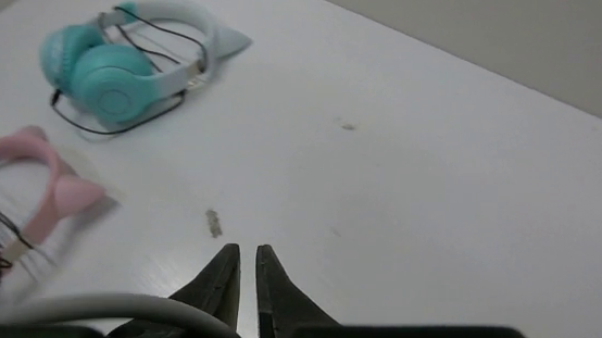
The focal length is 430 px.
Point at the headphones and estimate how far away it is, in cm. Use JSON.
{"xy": [113, 79], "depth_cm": 43.4}
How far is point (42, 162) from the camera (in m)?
0.478
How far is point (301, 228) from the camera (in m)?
0.386
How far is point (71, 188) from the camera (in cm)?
40.6
